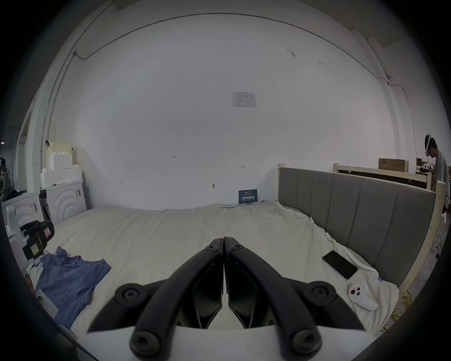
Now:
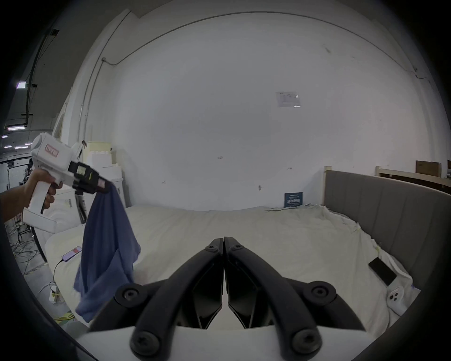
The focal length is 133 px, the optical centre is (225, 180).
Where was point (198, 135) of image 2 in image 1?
[153, 134]
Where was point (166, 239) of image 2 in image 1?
[121, 239]
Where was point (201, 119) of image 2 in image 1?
[157, 119]
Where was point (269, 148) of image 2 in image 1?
[222, 147]
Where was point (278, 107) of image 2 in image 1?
[233, 107]
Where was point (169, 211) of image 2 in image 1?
[126, 212]
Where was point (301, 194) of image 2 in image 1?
[255, 191]
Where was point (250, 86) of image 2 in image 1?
[208, 86]
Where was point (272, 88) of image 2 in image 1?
[229, 88]
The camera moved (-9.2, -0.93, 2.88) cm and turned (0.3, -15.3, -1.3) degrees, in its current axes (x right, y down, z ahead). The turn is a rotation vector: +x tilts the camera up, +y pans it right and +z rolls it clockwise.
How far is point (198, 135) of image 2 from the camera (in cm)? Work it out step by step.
In image 1: (153, 134)
Lens distortion: too large to triangulate
Estimated depth ≈ 119.2 cm
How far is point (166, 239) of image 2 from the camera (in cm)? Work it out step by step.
In image 1: (121, 239)
Lens distortion: too large to triangulate
Estimated depth ≈ 66.2 cm
